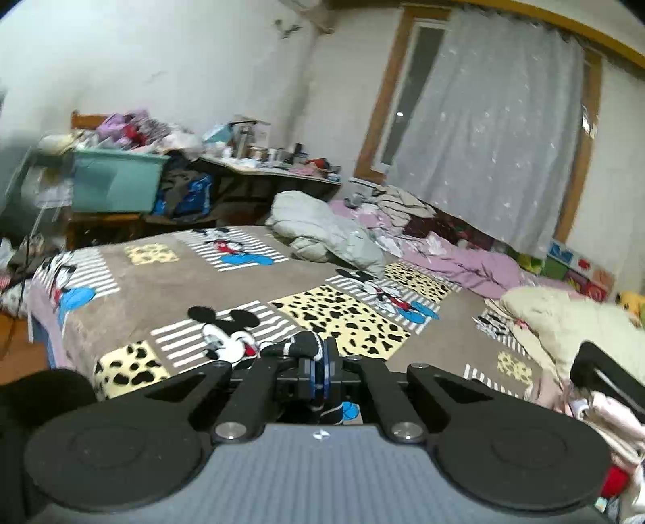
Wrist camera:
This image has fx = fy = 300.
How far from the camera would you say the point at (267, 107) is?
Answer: 207 centimeters.
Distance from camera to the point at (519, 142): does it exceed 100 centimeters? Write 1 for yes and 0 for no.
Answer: 1
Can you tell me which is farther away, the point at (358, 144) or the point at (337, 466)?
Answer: The point at (358, 144).
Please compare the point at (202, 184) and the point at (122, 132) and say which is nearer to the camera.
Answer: The point at (122, 132).
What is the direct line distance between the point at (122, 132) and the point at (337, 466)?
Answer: 168 centimeters.
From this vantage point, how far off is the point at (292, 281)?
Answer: 89 centimeters.
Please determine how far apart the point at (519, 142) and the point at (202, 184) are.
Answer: 184 centimeters.
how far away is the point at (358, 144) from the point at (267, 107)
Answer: 77 centimeters.
